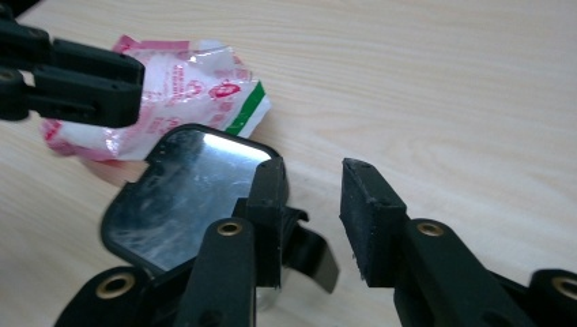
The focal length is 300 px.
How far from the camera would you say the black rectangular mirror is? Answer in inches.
5.5
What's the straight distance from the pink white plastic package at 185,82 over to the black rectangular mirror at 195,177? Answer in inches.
6.0
